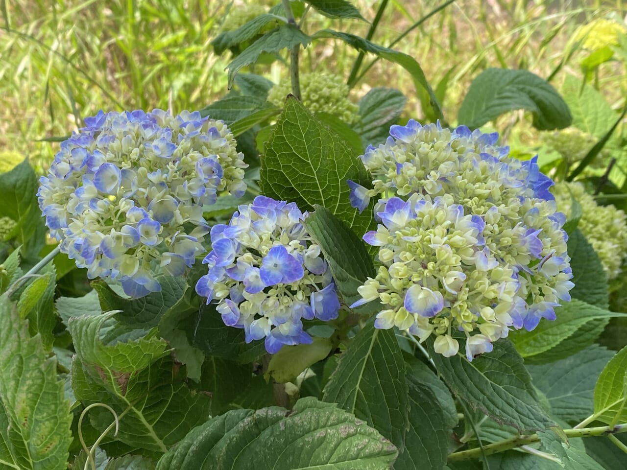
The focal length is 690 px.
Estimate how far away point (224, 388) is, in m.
0.489
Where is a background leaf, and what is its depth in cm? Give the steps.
Location: (373, 384)
Endpoints: (359, 332), (399, 449)
Span in pixels = √((399 − 359)² + (449 − 332)²) = 124 px
Physical span ≈ 7.8 cm
Depth = focal length × physical span ÷ span in pixels = 690 × 7.8 ÷ 124 = 43.4 cm
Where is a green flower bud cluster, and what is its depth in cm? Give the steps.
Location: (320, 96)
Endpoints: (275, 85), (358, 107)
Span in pixels = √((358 − 275)² + (107 − 85)²) = 86 px
Physical span ≈ 8.3 cm
Depth = focal length × physical span ÷ span in pixels = 690 × 8.3 ÷ 86 = 66.6 cm
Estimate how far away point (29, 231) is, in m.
0.701
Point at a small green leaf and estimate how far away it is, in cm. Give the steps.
Location: (312, 167)
Endpoints: (277, 121), (366, 229)
Span in pixels = √((366 − 277)² + (229 − 121)²) = 140 px
Physical span ≈ 9.2 cm
Depth = focal length × physical span ÷ span in pixels = 690 × 9.2 ÷ 140 = 45.3 cm
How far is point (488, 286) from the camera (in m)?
0.365
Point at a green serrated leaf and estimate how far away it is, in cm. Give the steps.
Location: (141, 403)
Endpoints: (73, 385), (205, 418)
Span in pixels = √((205 − 73)² + (418 − 385)²) = 136 px
Physical span ≈ 8.7 cm
Depth = focal length × physical span ÷ span in pixels = 690 × 8.7 ÷ 136 = 44.1 cm
